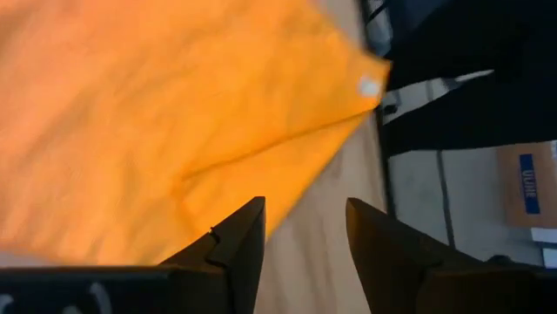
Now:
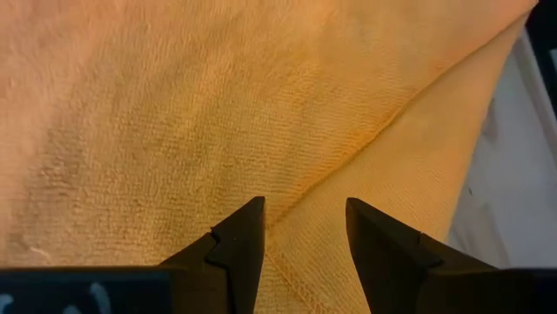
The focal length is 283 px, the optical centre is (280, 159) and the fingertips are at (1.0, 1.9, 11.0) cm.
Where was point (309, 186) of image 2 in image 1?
[210, 165]
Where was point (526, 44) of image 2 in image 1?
[369, 128]
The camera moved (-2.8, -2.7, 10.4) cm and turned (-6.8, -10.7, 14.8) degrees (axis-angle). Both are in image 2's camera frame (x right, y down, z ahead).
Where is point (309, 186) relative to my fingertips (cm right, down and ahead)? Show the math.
In image 1: (210, 165)
Lens distortion: small
With the camera's turn undone = (210, 165) rotated by (6.8, 10.7, -14.8) degrees = (263, 142)
Parallax in x = 263 - 309 = -46 px
Pixels from centre = 263 - 280 = -17 px
Depth = (focal length * move right - pixels from centre * move ahead) / parallax = (283 * (-2.8) - (-17) * 10.4) / (-46) = (-792.4 - (-176.8)) / (-46) = -615.6 / (-46) = 13.4 cm
Right of the camera = (x - centre x) * depth / focal length = (309 - 280) * 13.4 / 283 = 1.4 cm
Down from the camera = (y - centre y) * depth / focal length = (186 - 159) * 13.4 / 283 = 1.3 cm
From the fingertips = (right, down, depth) - fingertips = (1.4, 1.3, 13.4) - (1.0, 1.9, 11.0) = (0.4, -0.6, 2.4) cm
Between the fingers? no
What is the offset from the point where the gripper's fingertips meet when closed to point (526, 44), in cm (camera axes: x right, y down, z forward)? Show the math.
In image 1: (369, 128)
Lens distortion: small
With the camera's turn undone = (369, 128) rotated by (6.8, 10.7, -14.8) degrees = (417, 58)
Parallax in x = 417 - 526 = -109 px
Pixels from centre = 417 - 280 = 137 px
Depth = (focal length * move right - pixels from centre * move ahead) / parallax = (283 * (-2.8) - 137 * 10.4) / (-109) = (-792.4 - 1424.8) / (-109) = -2217.2 / (-109) = 20.3 cm
Right of the camera ≈ 17.8 cm
Down from the camera ≈ -8.4 cm
From the fingertips = (right, down, depth) - fingertips = (17.8, -8.4, 20.3) - (1.0, 1.9, 11.0) = (16.8, -10.3, 9.3) cm
Between the fingers? no
